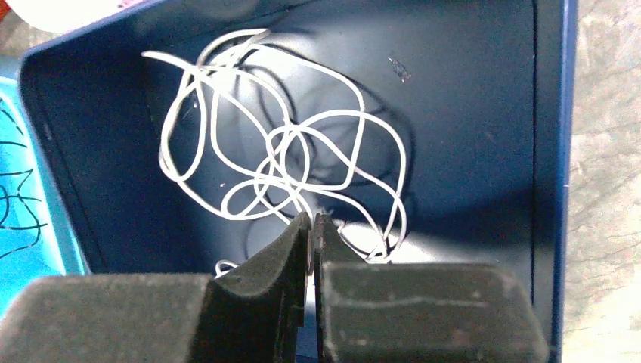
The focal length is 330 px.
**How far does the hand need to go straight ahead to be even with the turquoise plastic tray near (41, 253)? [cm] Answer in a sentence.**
Moving straight along its axis, the tool tip reaches the level of the turquoise plastic tray near (41, 253) after 5.5 cm.

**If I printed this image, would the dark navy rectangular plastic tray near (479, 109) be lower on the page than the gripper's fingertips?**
No.

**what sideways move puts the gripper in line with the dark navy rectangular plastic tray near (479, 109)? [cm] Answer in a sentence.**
To line the gripper up with the dark navy rectangular plastic tray near (479, 109), it needs to move 6.0 cm to the right.

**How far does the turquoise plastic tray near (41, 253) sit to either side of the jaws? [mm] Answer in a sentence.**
Compared with the fingertips, the turquoise plastic tray near (41, 253) sits off to the side by 253 mm to the left.

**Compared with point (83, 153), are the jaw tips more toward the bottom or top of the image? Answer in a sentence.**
The jaw tips are nearer the bottom of the image than point (83, 153).

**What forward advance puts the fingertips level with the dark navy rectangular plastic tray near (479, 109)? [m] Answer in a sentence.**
Projected onto the approach axis, the distance from the fingertips to the dark navy rectangular plastic tray near (479, 109) comes to 0.013 m.

